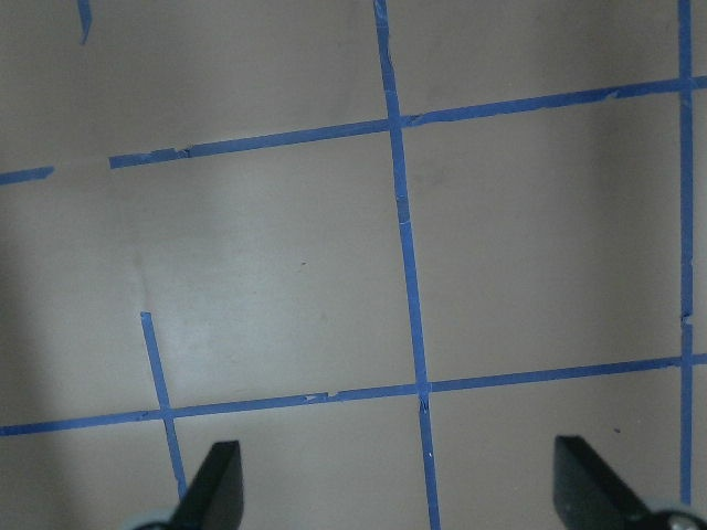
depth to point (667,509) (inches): 19
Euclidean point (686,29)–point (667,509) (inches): 17
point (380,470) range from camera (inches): 20
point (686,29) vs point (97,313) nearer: point (686,29)
